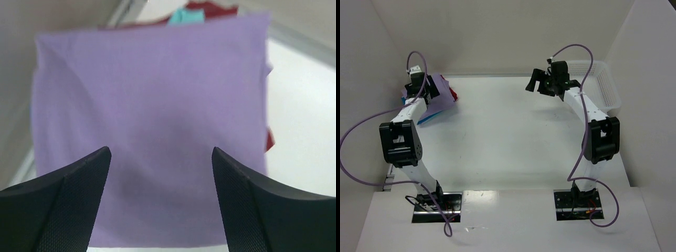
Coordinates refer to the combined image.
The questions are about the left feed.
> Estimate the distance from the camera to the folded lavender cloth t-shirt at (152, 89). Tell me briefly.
200 millimeters, roughly.
